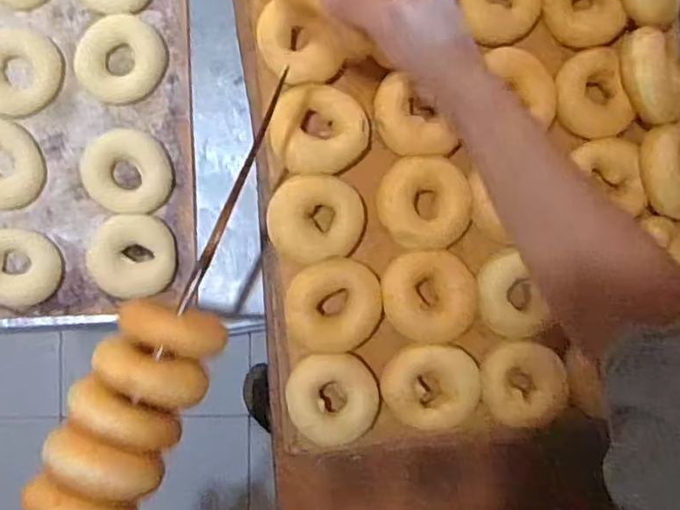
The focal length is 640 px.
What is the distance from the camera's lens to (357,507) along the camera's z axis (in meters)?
0.652

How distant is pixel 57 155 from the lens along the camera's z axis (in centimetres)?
63.0

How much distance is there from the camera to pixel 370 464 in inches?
25.97

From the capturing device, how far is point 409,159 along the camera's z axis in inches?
24.10

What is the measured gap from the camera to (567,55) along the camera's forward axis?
66.4cm

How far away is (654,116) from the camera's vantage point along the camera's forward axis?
0.626 metres

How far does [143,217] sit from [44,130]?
129mm

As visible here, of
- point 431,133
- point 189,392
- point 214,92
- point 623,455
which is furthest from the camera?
point 214,92

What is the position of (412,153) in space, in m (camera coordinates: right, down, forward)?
(0.068, -0.095, 0.613)

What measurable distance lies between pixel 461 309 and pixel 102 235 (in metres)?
0.358

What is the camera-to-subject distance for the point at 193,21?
660 millimetres

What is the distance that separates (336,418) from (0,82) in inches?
18.12

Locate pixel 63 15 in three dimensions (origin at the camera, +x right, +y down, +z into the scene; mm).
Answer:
(-277, -240, 638)

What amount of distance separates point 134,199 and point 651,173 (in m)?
0.497

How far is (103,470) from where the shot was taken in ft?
1.482

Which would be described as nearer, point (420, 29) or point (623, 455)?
point (623, 455)

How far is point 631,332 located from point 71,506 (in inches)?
15.90

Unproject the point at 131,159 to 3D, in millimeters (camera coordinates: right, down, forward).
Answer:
(-209, -95, 635)

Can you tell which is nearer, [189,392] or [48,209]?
[189,392]

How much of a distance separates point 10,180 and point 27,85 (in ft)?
0.311

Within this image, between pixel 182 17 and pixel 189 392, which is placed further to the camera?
pixel 182 17

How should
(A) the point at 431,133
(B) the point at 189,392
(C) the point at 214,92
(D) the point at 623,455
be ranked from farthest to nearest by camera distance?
(C) the point at 214,92 > (A) the point at 431,133 > (B) the point at 189,392 > (D) the point at 623,455

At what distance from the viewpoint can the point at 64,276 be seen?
630 mm
